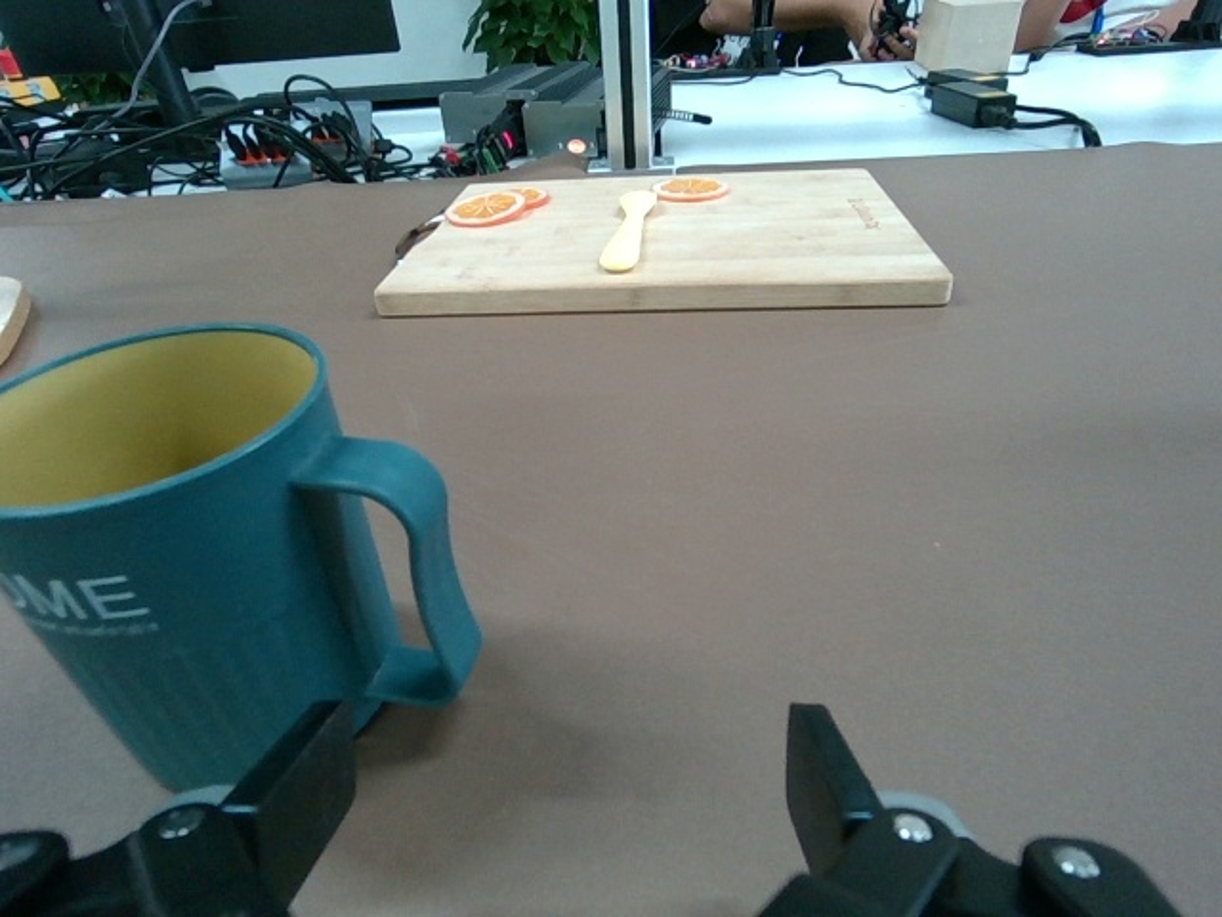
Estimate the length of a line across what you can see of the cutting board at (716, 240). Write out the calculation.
Actual span ≈ 32.5 cm
Edges: (416, 246), (922, 236)
Apparent span = √((922 − 416)² + (246 − 236)²) = 506 px
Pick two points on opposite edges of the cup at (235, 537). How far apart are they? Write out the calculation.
Actual span ≈ 8.8 cm
Edges: (24, 616), (430, 465)
Apparent span = √((430 − 24)² + (616 − 465)²) = 433 px
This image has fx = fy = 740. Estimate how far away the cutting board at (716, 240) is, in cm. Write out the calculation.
Depth = focal length × actual span / apparent span = 740 × 32.5 / 506 = 47.5 cm
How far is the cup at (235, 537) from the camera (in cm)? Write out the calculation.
Depth = focal length × actual span / apparent span = 740 × 8.8 / 433 = 15.0 cm
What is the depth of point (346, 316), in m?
0.45
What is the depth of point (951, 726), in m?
0.19
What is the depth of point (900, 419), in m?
0.32
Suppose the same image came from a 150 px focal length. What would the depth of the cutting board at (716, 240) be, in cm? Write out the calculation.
Depth = focal length × actual span / apparent span = 150 × 32.5 / 506 = 9.6 cm
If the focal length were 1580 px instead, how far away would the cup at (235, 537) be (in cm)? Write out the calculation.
Depth = focal length × actual span / apparent span = 1580 × 8.8 / 433 = 32.1 cm
